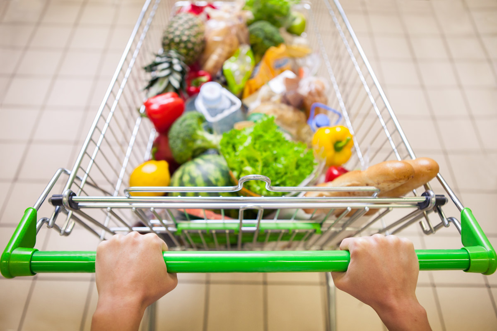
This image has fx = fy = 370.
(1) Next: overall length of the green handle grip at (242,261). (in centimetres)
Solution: 51.5 cm
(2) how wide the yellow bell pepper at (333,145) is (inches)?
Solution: 3.1 in
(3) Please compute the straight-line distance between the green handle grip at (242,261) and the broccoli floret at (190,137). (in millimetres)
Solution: 320 mm
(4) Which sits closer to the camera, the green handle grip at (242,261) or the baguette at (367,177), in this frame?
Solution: the green handle grip
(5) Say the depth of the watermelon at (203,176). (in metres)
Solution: 0.651 m
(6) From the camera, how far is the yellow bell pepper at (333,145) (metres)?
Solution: 0.686 m
